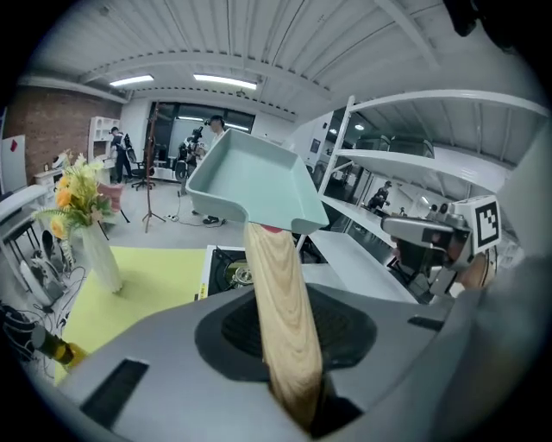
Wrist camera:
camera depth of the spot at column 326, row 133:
3.84 meters
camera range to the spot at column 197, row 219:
2.01 meters
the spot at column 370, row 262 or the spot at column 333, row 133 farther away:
the spot at column 333, row 133
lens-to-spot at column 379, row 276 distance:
0.85 meters
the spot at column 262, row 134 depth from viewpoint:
3.43 meters
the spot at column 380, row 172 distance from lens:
0.98 meters
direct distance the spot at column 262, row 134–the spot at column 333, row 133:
2.60 meters
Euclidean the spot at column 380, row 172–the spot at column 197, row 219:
2.56 meters
